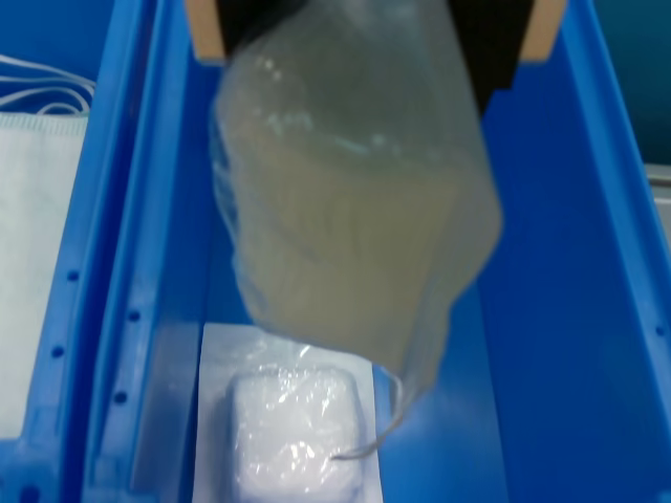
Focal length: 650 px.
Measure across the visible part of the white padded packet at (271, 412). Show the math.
True size ≈ 7.5 cm
Opposite edges: (199, 412), (374, 412)
Size in the image = 374 - 199 = 175 px
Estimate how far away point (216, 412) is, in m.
0.275
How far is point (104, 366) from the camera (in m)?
0.166
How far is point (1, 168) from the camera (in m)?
0.331
